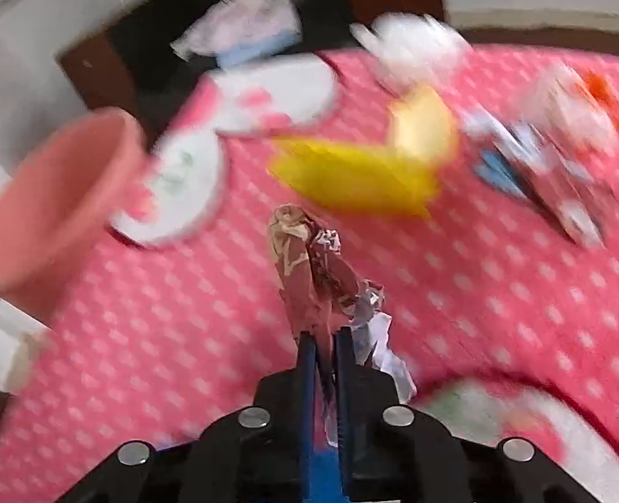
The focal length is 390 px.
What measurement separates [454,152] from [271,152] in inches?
4.93

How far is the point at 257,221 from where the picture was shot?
0.767 feet

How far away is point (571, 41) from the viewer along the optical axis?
3.548 ft

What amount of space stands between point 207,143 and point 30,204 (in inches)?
10.10

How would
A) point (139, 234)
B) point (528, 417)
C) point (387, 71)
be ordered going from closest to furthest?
point (528, 417) → point (387, 71) → point (139, 234)

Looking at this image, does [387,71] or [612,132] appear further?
[387,71]

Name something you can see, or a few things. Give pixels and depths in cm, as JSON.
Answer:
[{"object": "pink polka-dot blanket", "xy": [447, 299], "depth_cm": 17.0}, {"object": "crumpled brown wrapper", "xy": [312, 267], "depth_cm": 13.4}]

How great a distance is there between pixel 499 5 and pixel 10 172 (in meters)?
1.84

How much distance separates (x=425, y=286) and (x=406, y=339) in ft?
0.09

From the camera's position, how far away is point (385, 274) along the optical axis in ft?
0.61

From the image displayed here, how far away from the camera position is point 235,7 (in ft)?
2.76

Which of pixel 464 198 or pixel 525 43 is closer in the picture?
pixel 464 198

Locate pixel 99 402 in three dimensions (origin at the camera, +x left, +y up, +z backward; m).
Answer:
(0.120, -0.086, -0.187)

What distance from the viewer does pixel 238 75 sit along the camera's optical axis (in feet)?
1.15

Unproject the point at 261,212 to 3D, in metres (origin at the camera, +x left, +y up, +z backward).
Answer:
(0.029, 0.024, -0.237)

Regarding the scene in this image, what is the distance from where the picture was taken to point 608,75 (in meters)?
0.21

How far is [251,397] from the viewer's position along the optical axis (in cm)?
16.9

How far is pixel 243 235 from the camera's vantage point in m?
0.23
